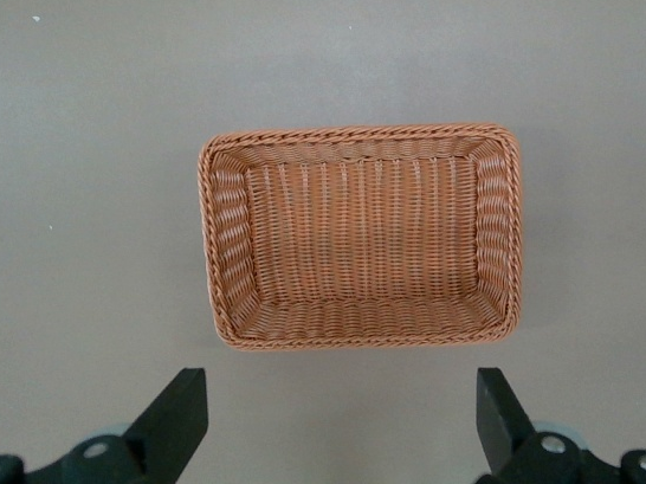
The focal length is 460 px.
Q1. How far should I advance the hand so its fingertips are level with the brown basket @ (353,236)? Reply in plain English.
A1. Along the tool axis, the brown basket @ (353,236) sits beyond the tool tip by 38.8cm.

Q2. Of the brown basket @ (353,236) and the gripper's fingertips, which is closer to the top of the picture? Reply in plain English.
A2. The brown basket @ (353,236) is closer to the top edge than the gripper's fingertips.

